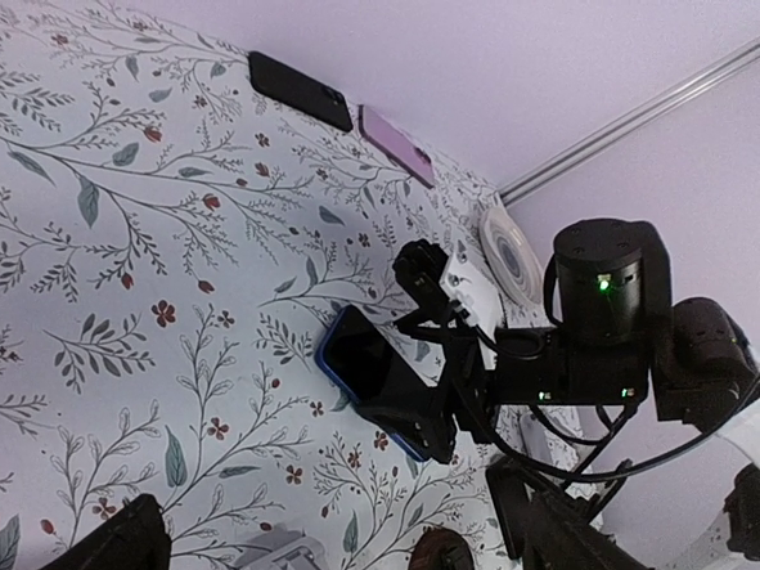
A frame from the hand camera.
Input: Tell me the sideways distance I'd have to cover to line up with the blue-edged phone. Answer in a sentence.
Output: The left-right offset of the blue-edged phone with respect to the end effector is 0.008 metres right.
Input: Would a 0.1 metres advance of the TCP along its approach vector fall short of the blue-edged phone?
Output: yes
